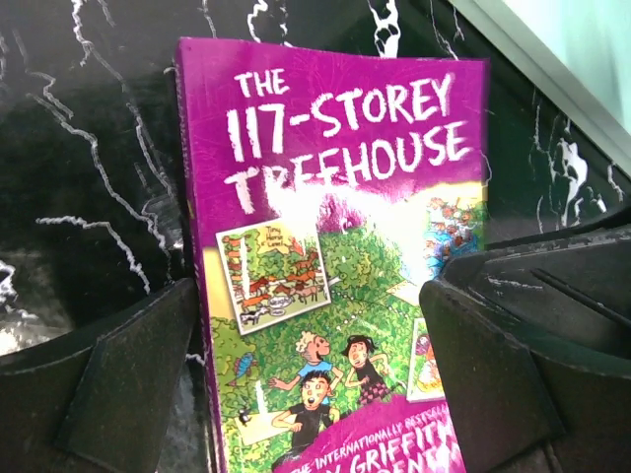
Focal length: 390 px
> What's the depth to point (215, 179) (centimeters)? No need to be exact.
around 13cm
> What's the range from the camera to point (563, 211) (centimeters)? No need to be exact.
around 26cm
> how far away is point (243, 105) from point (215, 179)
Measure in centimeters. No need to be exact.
around 3cm
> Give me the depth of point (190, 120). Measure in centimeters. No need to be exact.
around 13cm
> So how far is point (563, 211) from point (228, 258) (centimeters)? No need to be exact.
around 24cm
